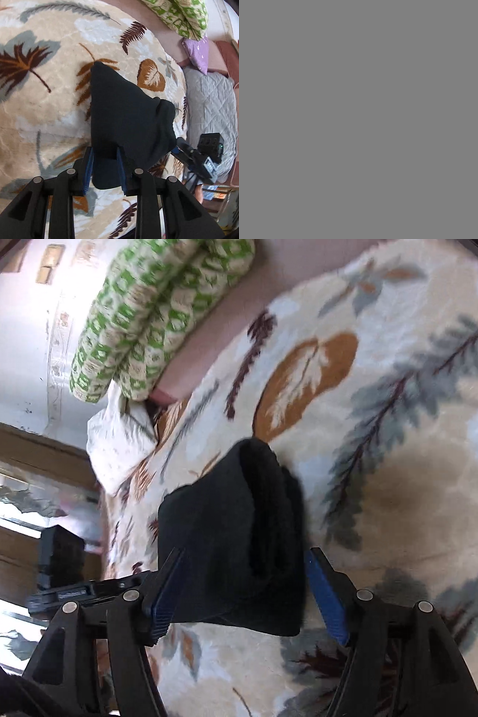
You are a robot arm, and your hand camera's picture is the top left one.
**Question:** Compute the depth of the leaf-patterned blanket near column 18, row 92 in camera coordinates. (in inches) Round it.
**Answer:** Approximately 4 in.

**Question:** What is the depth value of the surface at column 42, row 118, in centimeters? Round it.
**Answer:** Approximately 11 cm.

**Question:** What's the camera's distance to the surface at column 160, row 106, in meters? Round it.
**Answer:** Approximately 0.20 m.

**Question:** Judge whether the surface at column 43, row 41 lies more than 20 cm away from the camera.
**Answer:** No.

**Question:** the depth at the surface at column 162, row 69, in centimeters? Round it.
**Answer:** Approximately 35 cm.

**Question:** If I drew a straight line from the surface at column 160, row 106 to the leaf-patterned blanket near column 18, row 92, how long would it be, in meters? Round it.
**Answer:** Approximately 0.23 m.

